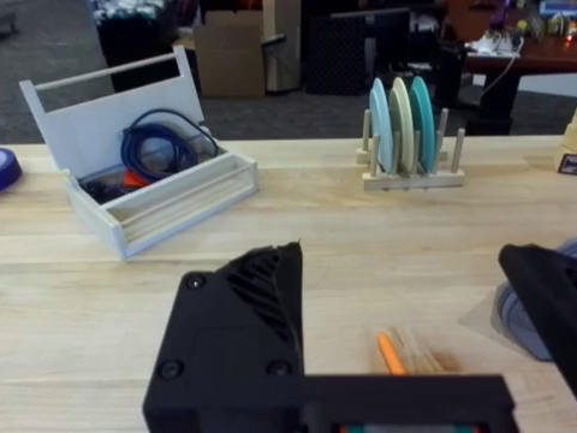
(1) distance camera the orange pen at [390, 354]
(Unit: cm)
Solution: 33.7 centimetres
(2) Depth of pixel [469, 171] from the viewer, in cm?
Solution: 57.3 centimetres
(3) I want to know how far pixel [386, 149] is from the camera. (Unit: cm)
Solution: 50.3 centimetres
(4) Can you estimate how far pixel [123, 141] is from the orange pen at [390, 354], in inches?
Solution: 14.6 inches
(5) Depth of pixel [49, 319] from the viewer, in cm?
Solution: 39.0 centimetres
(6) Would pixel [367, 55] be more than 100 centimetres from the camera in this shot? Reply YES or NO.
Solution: YES
